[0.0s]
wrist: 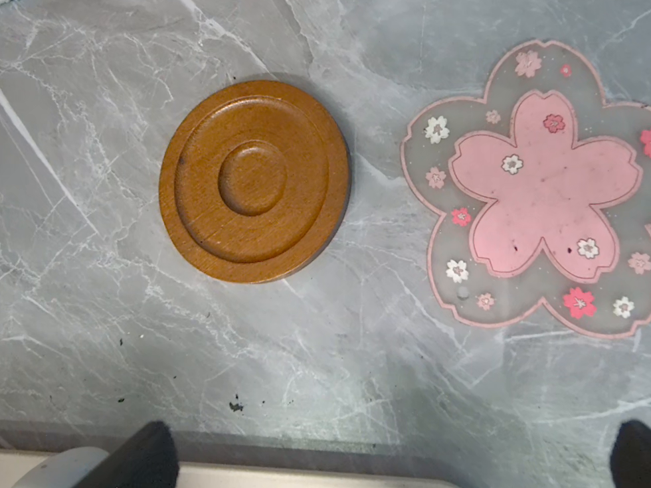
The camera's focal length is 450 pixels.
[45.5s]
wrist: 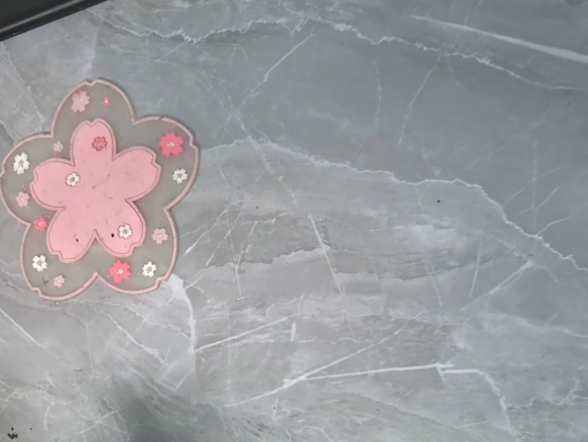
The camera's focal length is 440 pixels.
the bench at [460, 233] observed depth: 303 millimetres.
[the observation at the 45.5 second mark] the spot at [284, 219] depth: 301 millimetres.
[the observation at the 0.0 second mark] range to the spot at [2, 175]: 309 millimetres.
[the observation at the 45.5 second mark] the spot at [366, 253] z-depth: 299 millimetres.
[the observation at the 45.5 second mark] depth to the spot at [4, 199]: 299 millimetres.
